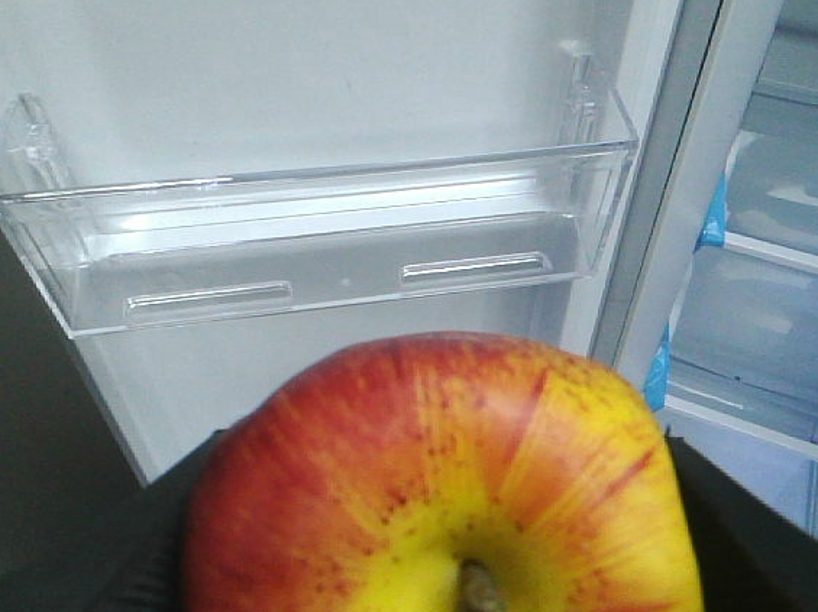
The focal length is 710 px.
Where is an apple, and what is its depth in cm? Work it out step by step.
Pixel: (448, 504)
Opposite edges: (190, 504), (681, 504)
Size in the image = 681 − 190 = 491 px
True size ≈ 6.2 cm
Distance = focal length × true size / size in the image = 710 × 6.2 / 491 = 9.0 cm
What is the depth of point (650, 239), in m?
0.511
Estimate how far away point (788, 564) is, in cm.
7.8
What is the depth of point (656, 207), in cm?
47.9
